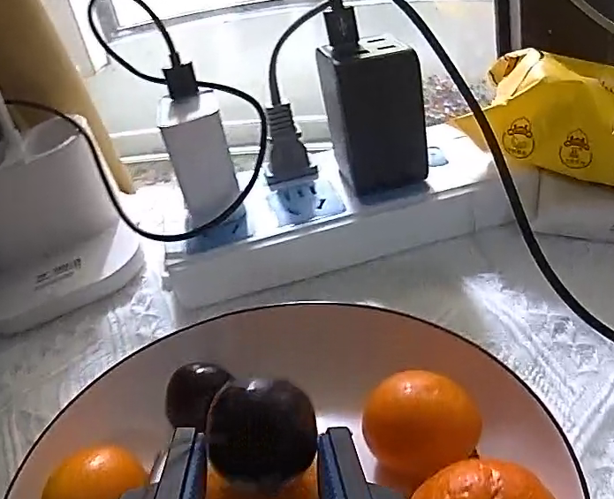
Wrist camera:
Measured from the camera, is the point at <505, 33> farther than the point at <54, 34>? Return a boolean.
true

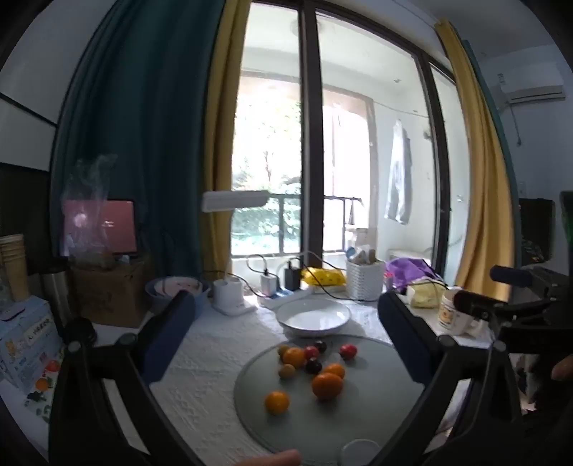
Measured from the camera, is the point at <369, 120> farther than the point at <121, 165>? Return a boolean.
true

